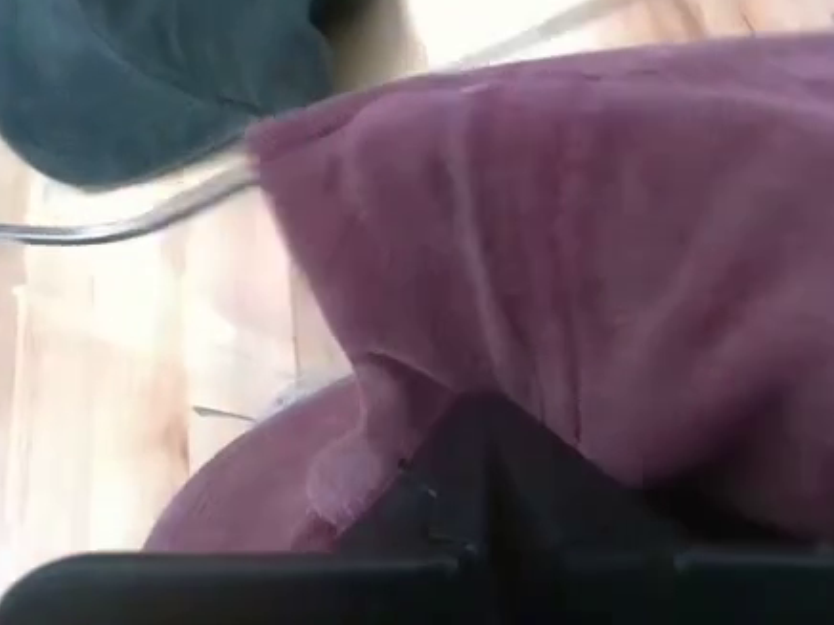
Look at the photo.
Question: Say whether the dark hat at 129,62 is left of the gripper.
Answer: Yes.

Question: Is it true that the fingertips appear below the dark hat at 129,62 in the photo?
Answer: Yes.

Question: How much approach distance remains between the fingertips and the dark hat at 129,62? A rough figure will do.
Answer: About 5 inches.

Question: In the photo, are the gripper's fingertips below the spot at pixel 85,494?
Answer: No.

